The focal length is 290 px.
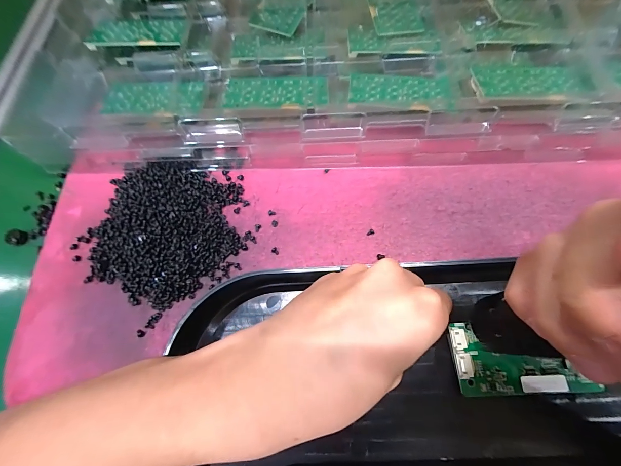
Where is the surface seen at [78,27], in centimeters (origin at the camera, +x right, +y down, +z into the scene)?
(-24.0, -21.3, 30.1)

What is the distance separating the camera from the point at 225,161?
10.90 inches

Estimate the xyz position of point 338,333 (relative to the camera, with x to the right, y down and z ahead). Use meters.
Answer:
(0.012, 0.044, 0.129)

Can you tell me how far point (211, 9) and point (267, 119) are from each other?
0.483ft

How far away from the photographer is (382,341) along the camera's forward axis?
12.6cm

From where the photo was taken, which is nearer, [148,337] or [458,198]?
[148,337]

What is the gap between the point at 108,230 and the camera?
249mm

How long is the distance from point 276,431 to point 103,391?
0.326 feet

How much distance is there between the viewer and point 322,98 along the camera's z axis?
0.260m

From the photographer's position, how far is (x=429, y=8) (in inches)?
11.30

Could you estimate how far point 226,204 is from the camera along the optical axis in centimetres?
26.2

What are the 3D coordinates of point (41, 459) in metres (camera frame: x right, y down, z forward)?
(-0.127, 0.107, 0.138)

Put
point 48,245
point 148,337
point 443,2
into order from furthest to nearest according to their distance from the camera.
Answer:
point 443,2, point 48,245, point 148,337

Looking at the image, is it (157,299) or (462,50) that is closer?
(157,299)

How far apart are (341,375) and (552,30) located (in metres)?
0.365

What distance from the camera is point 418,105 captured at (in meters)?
0.249

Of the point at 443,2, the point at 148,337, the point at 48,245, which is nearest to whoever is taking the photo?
the point at 148,337

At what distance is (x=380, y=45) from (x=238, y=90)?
141 mm

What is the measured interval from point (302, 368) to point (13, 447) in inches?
6.06

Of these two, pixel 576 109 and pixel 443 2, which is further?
pixel 443 2

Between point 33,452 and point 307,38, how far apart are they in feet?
1.189

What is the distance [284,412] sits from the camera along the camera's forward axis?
118 mm

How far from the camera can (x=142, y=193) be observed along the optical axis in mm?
253
